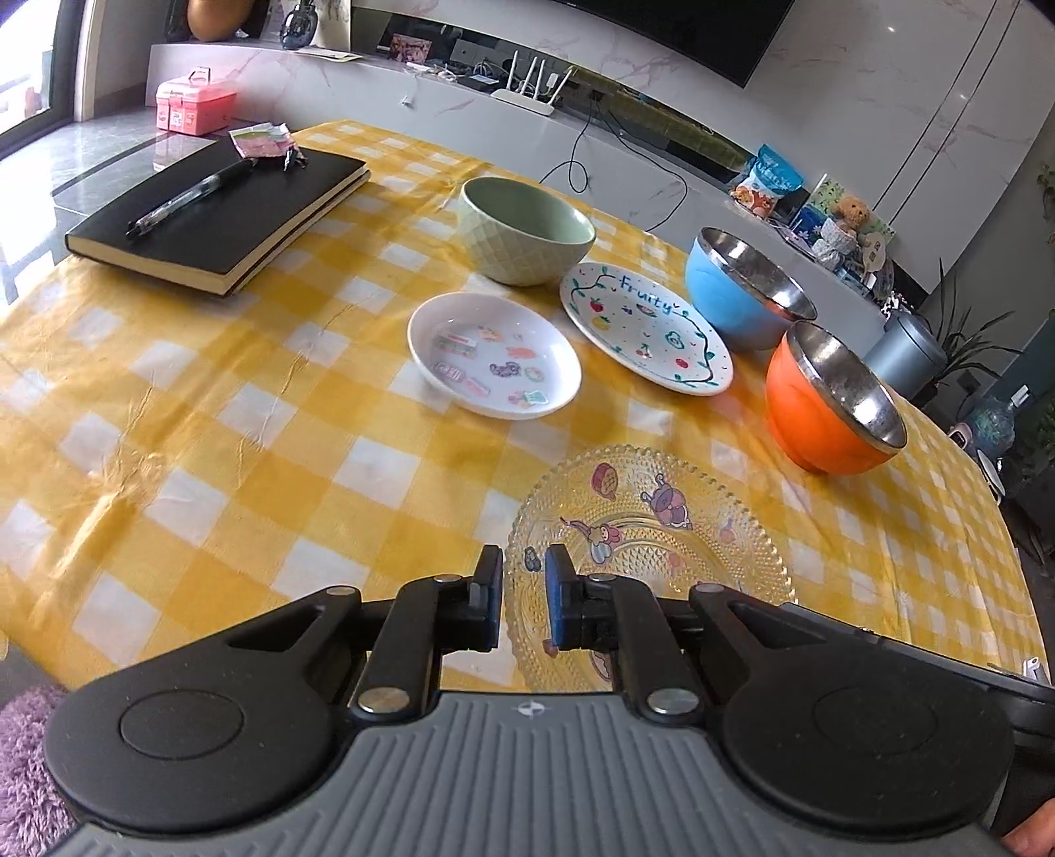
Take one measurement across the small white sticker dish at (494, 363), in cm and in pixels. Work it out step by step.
True size: about 9.4 cm
Opposite edges: (411, 318), (576, 395)
Apparent size = sqrt((576 - 411)^2 + (395 - 318)^2) = 182 px
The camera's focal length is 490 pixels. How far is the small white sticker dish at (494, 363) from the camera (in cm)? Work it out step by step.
Distance from the camera = focal length * true size / apparent size = 490 * 9.4 / 182 = 25.3 cm
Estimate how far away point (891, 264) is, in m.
1.427
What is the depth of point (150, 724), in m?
0.042
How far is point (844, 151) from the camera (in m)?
1.223
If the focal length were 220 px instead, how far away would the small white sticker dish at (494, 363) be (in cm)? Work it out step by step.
Distance from the camera = focal length * true size / apparent size = 220 * 9.4 / 182 = 11.4 cm
